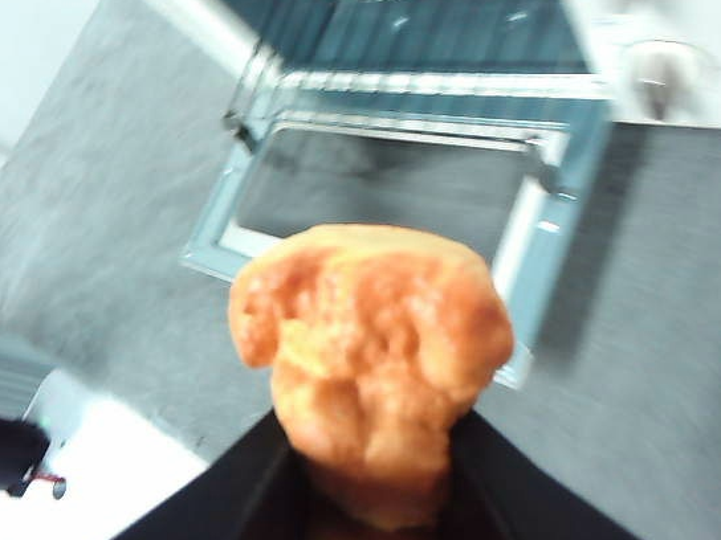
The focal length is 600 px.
- I want to know how far the bread @ 371,351 is from the camera. Round it.
- ~9 cm
- Camera-to-spot at 391,84 range? Round it.
- ~43 cm
- What's the z-distance of the spot at 272,524 from the camera? Round it.
- ~9 cm
